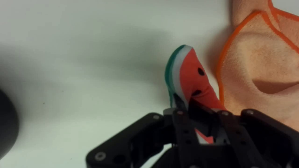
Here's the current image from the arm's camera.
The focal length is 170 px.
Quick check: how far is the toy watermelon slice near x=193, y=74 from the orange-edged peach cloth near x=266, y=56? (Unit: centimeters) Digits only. 11.8
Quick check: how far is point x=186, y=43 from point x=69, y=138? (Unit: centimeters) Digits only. 19.7
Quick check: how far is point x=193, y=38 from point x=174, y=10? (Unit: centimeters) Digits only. 4.2
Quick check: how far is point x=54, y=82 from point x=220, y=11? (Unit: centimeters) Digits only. 22.3
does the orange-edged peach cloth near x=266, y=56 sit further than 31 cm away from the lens No.
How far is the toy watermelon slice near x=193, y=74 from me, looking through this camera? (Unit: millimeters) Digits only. 159
